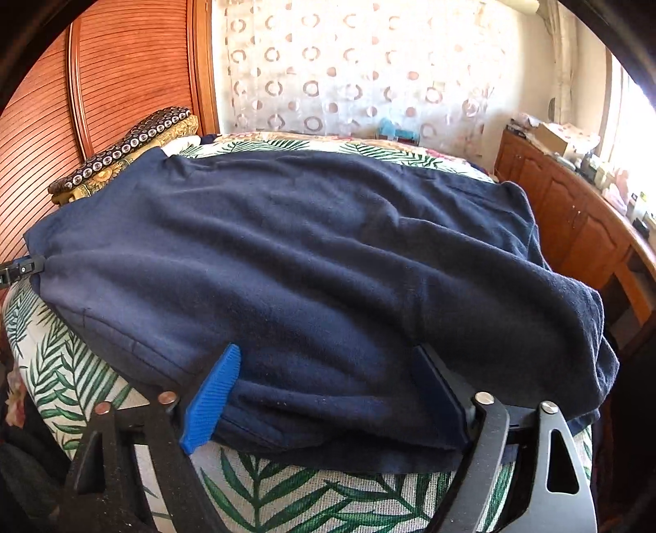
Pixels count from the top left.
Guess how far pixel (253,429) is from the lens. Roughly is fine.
4 inches
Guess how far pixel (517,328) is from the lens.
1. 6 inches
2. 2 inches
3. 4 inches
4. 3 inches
3.
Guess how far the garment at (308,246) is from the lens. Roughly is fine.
7 inches
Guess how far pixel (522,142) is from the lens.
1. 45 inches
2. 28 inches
1.
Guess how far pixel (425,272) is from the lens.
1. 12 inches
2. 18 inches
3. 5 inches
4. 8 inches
3.
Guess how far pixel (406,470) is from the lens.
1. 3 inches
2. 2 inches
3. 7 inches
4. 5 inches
1.
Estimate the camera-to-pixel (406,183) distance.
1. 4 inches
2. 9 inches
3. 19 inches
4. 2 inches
2.
